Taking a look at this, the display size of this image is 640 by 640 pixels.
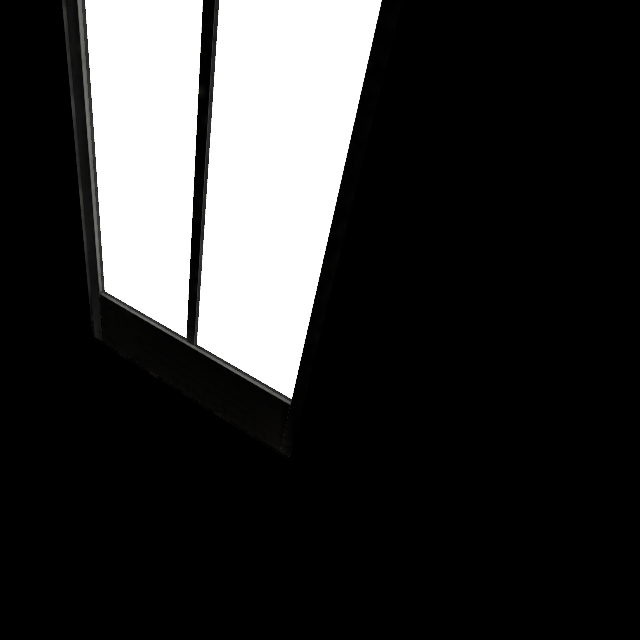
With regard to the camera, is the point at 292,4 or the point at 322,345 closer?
the point at 292,4

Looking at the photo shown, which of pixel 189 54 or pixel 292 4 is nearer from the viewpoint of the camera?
pixel 292 4

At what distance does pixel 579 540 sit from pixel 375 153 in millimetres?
1154

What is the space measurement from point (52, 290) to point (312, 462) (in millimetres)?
1311

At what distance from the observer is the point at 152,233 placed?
69.96 inches

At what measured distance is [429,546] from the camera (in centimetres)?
173.1

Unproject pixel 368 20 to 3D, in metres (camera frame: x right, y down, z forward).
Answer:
(0.104, -0.642, 1.122)

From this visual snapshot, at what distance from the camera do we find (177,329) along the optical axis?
1948 mm

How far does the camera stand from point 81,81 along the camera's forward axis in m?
1.587

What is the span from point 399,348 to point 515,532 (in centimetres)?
64.7

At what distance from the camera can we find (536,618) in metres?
1.631

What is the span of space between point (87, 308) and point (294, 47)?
1389 mm

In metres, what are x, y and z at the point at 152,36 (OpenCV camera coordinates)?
(-0.454, -0.768, 1.417)

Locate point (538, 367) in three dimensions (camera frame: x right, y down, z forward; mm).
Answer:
(520, 113, 1246)

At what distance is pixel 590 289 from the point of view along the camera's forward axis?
1.106 meters

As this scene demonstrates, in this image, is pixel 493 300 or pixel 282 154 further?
pixel 282 154

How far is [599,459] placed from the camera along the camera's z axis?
1.275 meters

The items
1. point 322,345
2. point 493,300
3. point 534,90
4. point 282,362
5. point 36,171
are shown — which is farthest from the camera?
point 36,171

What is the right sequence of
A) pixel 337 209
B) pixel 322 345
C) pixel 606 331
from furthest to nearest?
pixel 322 345
pixel 337 209
pixel 606 331

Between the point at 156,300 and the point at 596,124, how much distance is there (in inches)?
59.15

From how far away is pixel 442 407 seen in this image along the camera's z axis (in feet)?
4.738

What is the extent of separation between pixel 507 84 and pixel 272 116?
591mm

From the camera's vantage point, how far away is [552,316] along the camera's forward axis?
1173mm
